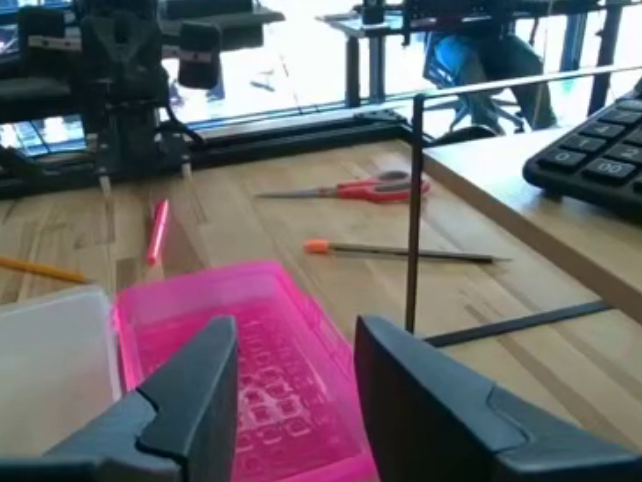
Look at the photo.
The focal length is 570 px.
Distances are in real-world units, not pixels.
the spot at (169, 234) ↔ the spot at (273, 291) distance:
0.18 m
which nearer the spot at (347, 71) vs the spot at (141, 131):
The spot at (141, 131)
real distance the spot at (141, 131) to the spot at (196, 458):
0.71 m
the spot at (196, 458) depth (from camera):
0.06 m
